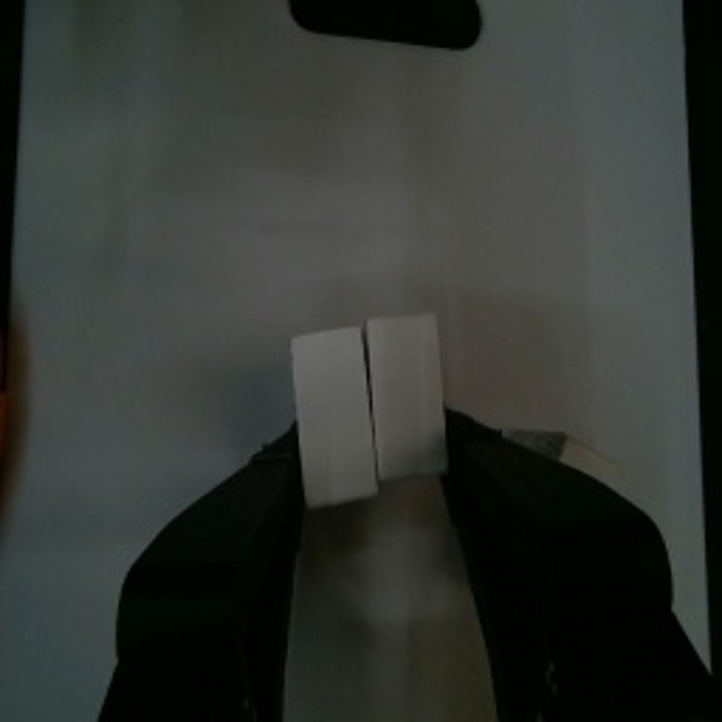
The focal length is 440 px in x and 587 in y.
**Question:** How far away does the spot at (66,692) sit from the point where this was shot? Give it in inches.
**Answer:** About 5.6 in from the camera.

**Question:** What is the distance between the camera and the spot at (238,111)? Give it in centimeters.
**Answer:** 15.3 cm or so.

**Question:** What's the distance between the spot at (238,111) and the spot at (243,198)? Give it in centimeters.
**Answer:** Around 2.3 cm, point to point.

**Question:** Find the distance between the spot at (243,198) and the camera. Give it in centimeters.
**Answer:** Looks like 15.2 cm.

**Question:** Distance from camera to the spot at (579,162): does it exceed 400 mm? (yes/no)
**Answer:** no

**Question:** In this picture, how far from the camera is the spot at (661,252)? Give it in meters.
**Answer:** Looks like 0.172 m.

